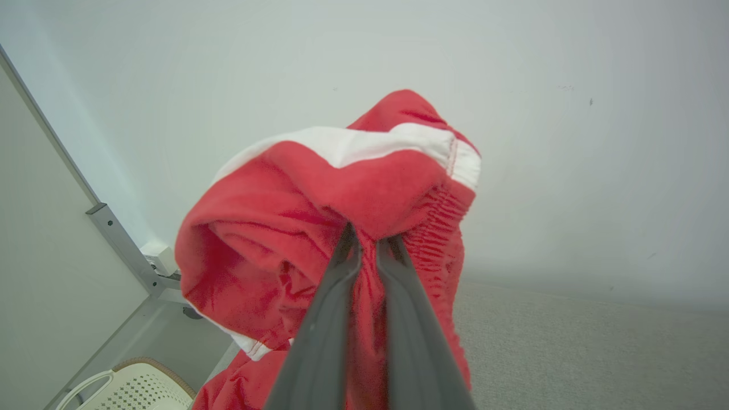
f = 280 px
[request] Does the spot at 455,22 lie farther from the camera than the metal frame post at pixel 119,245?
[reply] No.
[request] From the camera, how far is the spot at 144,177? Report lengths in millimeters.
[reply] That's 634 millimeters.
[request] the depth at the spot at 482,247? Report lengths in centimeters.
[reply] That's 52.5 centimeters.
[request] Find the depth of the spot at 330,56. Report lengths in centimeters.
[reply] I'd estimate 40.7 centimeters.
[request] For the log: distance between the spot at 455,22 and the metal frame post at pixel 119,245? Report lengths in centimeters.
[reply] I'd say 95.8 centimeters.
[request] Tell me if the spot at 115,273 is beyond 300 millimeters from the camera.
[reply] Yes.
